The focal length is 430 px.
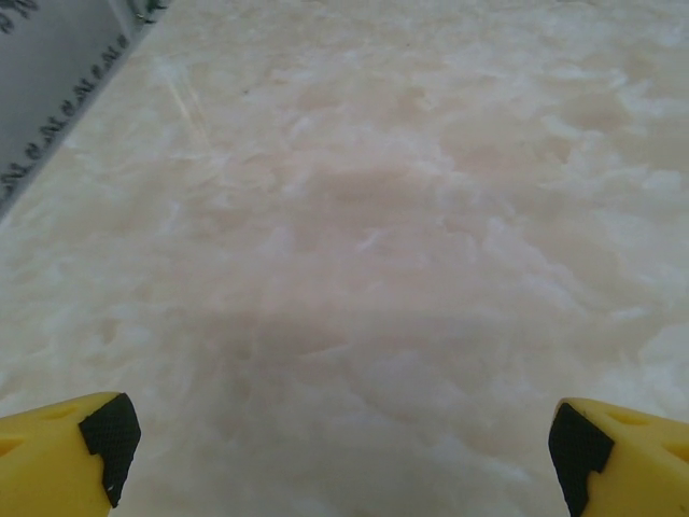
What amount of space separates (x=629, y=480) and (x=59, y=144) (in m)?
0.363

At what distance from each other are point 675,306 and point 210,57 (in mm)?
350

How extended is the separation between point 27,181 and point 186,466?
23.3 centimetres

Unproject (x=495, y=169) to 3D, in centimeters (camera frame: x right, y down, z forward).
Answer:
(8.8, -5.1, 23.4)

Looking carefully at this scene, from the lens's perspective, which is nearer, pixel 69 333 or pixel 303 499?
pixel 303 499

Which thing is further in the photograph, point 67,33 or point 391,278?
point 67,33

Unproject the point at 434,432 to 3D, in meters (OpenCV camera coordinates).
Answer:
(0.037, 0.065, 0.161)

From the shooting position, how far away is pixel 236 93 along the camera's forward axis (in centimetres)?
30.8

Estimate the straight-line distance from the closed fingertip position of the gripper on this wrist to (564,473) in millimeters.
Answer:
49

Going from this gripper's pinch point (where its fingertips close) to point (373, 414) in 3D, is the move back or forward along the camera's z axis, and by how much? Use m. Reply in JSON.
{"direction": "forward", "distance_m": 0.074}

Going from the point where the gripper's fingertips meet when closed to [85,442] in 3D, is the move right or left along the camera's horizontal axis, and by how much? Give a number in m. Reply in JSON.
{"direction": "left", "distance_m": 0.048}

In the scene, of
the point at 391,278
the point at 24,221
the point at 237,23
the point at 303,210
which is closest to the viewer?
the point at 391,278

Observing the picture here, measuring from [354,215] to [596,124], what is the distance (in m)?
0.154

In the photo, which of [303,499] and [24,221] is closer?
[303,499]

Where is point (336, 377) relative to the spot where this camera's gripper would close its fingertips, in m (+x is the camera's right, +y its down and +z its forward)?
(-0.001, 0.014, 0.084)

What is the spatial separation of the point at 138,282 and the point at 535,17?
0.334 m

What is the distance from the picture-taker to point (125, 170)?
0.273 m

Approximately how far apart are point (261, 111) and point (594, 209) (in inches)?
8.39

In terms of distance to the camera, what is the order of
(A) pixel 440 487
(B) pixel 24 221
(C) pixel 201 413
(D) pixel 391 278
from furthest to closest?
(B) pixel 24 221 > (D) pixel 391 278 > (C) pixel 201 413 > (A) pixel 440 487

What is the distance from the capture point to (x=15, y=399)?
0.624 ft

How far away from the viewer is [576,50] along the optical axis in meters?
0.287

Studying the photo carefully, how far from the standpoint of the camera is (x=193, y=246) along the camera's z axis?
0.229m

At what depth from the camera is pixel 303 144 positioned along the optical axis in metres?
0.266

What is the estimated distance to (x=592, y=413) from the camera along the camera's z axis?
0.262 feet

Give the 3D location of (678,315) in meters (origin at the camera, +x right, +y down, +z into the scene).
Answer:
(0.143, 0.022, 0.175)

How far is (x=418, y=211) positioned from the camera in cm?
22.4

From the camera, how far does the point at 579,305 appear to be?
0.183 m
